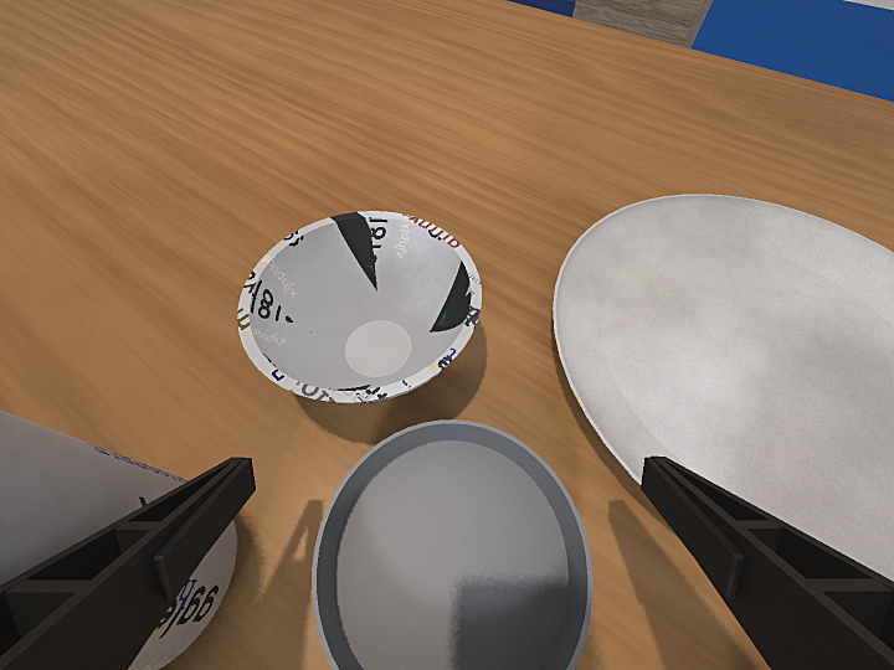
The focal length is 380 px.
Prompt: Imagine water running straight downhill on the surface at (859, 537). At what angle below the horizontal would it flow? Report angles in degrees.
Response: 15

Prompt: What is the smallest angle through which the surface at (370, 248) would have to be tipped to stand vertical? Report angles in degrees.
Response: 29

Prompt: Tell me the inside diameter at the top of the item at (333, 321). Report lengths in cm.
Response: 7.6

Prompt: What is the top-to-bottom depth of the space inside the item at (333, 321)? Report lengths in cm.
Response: 3.9

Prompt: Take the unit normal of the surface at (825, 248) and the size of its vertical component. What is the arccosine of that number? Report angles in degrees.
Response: 22

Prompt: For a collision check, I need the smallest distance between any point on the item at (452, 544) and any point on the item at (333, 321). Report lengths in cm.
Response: 1.1

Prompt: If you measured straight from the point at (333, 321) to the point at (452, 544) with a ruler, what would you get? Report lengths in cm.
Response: 9.8

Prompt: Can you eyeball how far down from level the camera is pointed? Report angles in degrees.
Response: 57

